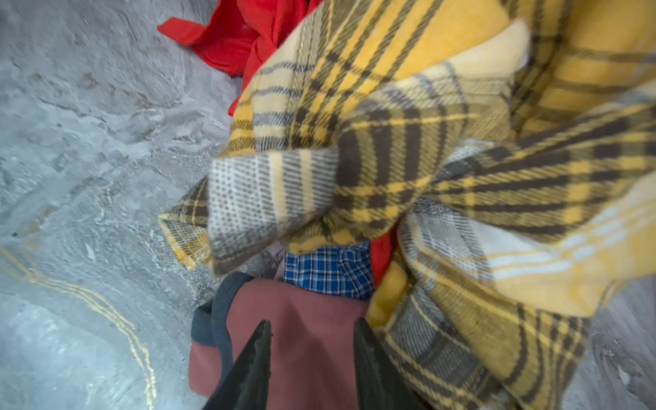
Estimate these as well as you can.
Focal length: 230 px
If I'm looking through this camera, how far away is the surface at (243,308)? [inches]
Approximately 4.7 inches
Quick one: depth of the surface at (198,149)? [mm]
Approximately 208 millimeters
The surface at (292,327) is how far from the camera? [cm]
Approximately 10.7 centimeters
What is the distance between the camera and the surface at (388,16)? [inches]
Approximately 3.1 inches
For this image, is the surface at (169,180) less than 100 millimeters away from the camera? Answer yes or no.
No
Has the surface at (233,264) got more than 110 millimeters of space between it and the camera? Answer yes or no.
No
